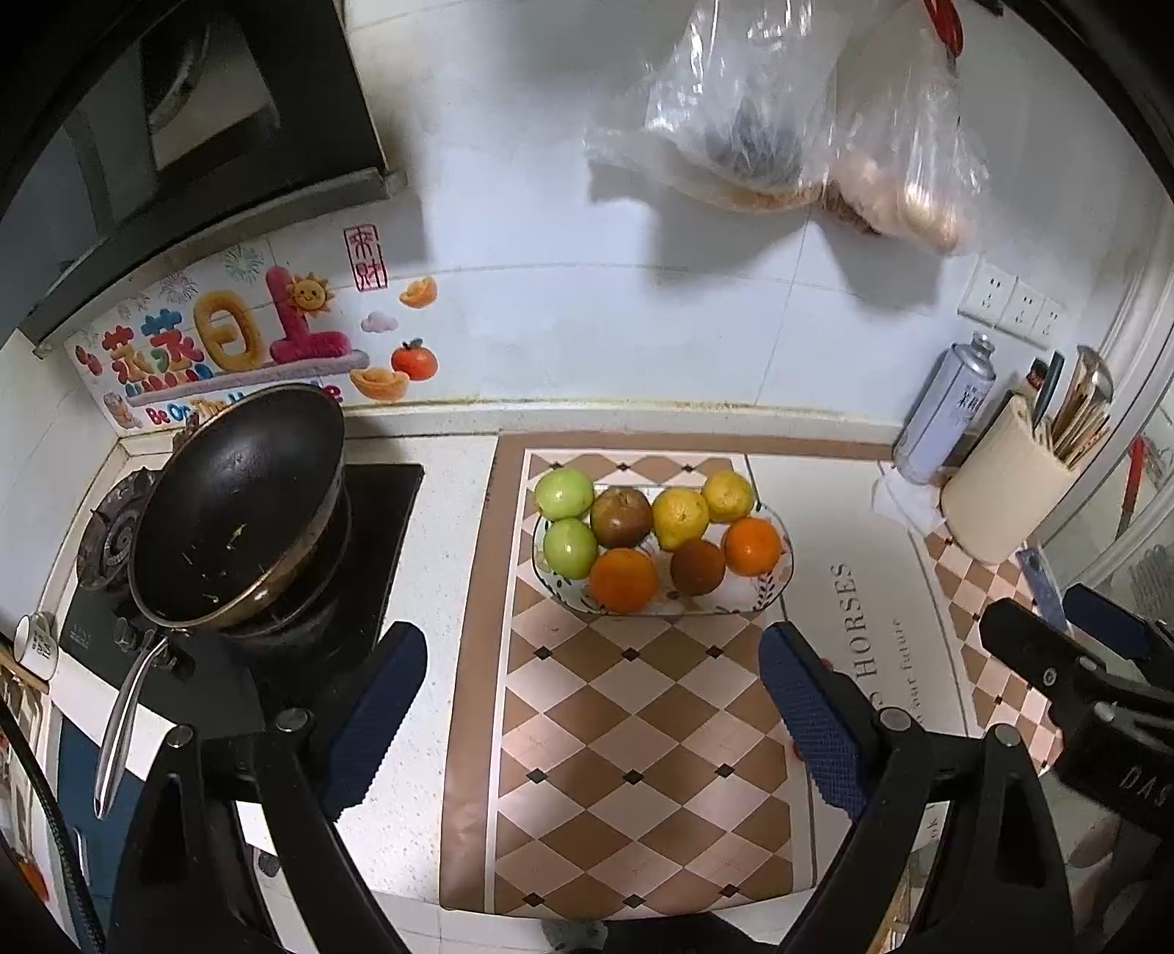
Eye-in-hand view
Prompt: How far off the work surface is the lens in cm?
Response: About 41.9 cm.

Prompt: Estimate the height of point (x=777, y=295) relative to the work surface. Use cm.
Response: About 21.5 cm.

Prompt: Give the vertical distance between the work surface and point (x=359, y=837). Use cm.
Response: About 0.0 cm.

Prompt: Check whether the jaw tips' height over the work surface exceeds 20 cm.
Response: Yep.

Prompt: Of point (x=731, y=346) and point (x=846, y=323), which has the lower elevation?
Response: Point (x=731, y=346).

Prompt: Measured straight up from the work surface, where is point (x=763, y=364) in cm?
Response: About 11.4 cm.

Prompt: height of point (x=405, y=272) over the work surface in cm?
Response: About 23.9 cm.

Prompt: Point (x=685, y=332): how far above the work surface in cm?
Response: About 15.3 cm.

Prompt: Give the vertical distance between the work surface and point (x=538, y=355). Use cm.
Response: About 11.5 cm.

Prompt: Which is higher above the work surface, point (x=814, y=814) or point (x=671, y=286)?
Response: Point (x=671, y=286).

